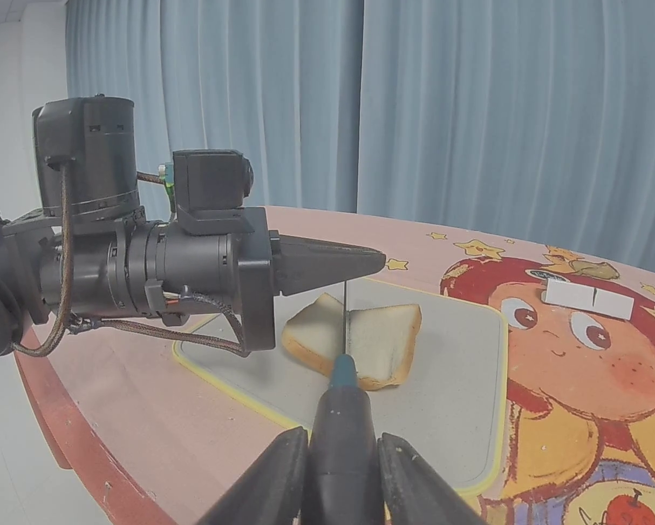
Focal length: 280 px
The range from the camera to the surface at [247, 118] is 48.1 inches.
The estimated depth of the cutting board at [452, 396] from the camera is 6.4 inches.
In this image, the depth of the surface at [428, 173] is roughly 37.1 inches.
